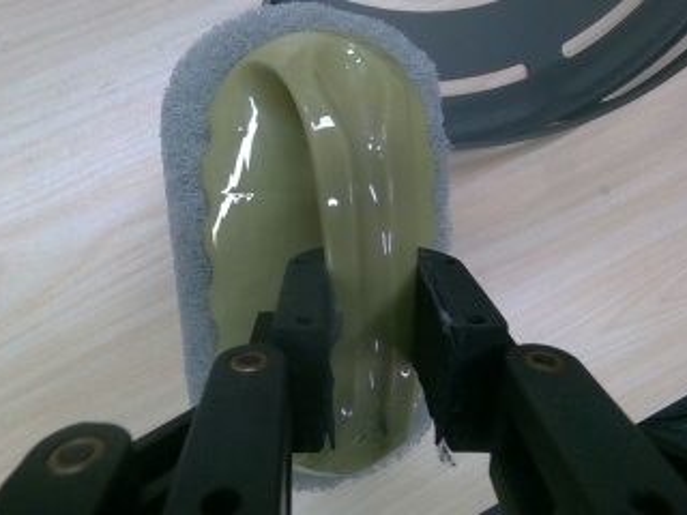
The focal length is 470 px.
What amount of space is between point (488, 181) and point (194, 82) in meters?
0.181

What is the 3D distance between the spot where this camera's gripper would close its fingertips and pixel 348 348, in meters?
0.021

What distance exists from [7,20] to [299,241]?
0.181 metres

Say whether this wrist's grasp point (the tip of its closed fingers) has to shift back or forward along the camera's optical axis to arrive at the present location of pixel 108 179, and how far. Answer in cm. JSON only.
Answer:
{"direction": "forward", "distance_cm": 9.3}

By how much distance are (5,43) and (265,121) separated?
16.6 centimetres

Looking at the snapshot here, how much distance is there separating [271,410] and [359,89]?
66 mm

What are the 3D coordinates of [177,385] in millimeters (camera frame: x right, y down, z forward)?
(-84, 65, 232)

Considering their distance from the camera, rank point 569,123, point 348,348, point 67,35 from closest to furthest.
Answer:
point 348,348
point 67,35
point 569,123

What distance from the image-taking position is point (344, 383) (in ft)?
0.321

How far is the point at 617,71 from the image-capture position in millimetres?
252

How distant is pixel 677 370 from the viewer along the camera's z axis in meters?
0.302

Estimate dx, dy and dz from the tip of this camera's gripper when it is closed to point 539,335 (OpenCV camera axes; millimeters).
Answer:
(108, 38, 160)

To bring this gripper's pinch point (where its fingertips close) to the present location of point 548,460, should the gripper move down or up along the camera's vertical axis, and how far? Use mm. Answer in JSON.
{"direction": "down", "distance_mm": 17}

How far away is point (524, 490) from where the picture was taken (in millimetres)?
69

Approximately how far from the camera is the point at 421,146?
0.105 metres

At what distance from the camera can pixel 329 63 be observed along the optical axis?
0.096 meters

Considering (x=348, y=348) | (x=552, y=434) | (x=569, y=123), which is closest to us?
(x=552, y=434)

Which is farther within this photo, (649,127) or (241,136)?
(649,127)

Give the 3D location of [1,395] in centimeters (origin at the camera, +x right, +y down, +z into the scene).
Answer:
(-16.2, 6.6, 21.3)

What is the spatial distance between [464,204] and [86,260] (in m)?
0.189

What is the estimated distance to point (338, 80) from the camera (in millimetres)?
95

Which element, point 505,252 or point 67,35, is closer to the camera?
point 67,35

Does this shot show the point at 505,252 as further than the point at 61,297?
Yes

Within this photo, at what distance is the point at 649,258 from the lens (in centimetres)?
28.2

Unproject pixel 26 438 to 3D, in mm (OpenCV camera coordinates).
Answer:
(-154, 89, 220)

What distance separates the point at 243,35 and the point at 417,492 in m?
0.263

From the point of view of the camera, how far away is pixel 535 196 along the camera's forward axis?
257mm
